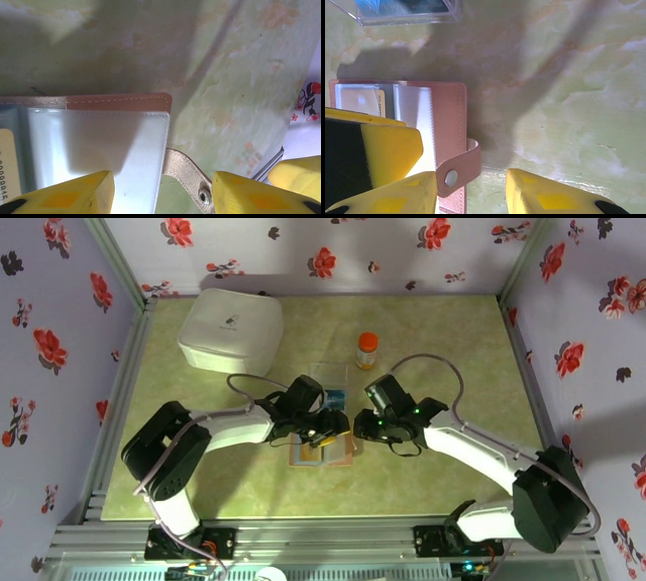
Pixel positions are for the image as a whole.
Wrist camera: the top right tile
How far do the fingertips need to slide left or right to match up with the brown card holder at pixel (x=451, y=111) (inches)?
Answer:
0.6 left
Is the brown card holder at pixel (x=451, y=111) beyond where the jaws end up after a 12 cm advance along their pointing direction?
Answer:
no
